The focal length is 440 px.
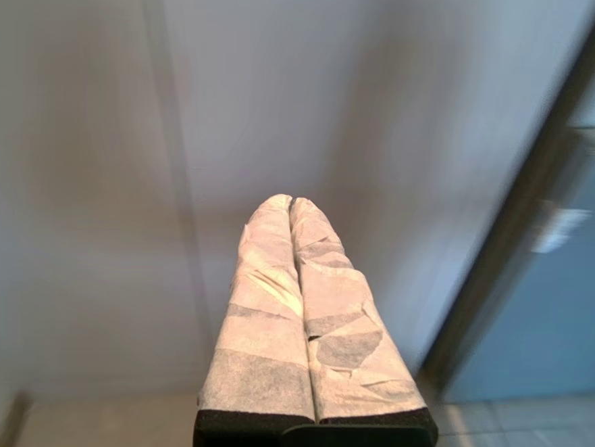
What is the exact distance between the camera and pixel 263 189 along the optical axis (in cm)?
69.0

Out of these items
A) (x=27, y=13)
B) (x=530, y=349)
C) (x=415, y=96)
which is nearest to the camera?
(x=27, y=13)

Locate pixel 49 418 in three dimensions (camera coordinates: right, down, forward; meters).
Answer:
(-0.645, 0.509, 1.058)

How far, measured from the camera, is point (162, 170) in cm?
63.4

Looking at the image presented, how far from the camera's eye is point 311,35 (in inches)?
20.99

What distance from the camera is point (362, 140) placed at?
654 mm

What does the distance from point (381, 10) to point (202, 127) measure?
10.38 inches

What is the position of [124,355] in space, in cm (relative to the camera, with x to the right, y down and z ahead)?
(-40.3, 30.7, 97.4)

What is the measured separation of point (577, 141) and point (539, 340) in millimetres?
483

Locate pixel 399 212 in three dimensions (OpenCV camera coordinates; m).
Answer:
(0.170, -0.019, 0.768)

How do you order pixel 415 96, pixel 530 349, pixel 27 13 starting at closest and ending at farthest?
pixel 27 13 → pixel 415 96 → pixel 530 349

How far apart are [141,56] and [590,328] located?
1.002 m

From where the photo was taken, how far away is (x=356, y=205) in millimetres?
744

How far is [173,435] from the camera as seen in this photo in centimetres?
105.6

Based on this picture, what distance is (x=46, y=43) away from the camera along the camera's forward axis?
1.585 feet

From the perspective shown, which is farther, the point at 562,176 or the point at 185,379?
the point at 185,379

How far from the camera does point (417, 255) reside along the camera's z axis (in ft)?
2.810

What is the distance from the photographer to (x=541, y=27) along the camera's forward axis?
1.901 ft

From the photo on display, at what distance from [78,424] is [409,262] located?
0.910 meters

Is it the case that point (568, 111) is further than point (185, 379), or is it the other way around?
point (185, 379)

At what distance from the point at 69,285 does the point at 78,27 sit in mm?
489

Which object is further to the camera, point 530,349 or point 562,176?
point 530,349

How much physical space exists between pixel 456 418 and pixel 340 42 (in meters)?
0.997
